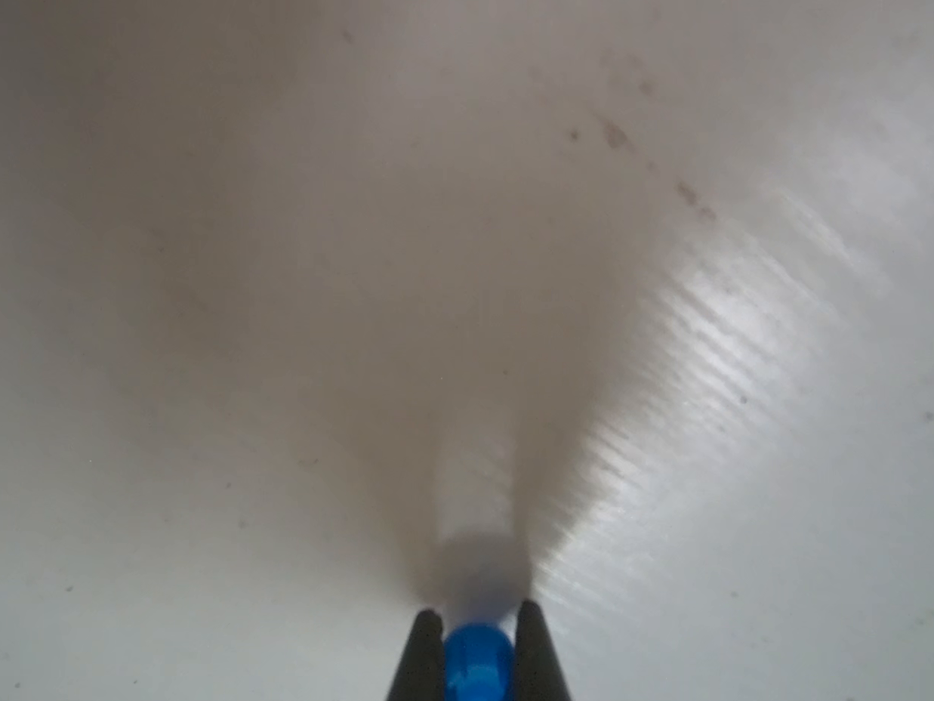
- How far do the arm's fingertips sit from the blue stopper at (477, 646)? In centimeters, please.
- I estimate 0.4cm.
